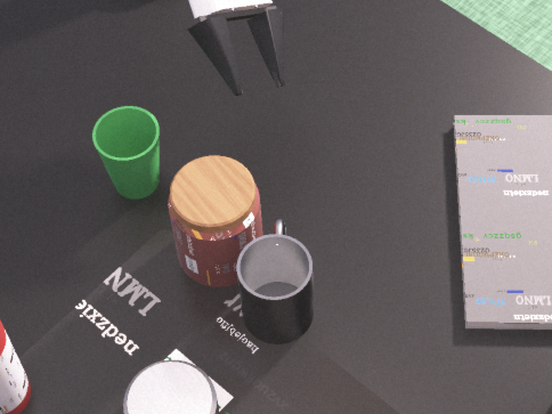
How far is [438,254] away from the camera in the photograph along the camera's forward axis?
1.236m

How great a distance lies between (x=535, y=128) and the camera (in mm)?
1298

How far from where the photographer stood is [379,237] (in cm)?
124.9

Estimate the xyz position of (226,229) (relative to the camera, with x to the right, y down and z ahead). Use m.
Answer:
(-0.045, 0.021, 1.139)

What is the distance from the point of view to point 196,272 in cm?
120.3

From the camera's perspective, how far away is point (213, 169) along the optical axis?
116.3 centimetres

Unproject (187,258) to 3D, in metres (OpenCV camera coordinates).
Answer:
(-0.085, 0.049, 1.192)

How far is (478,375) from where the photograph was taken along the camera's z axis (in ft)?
3.821

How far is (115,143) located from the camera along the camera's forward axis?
1272mm

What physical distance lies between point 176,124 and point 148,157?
11.9 centimetres

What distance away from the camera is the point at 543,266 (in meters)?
1.209
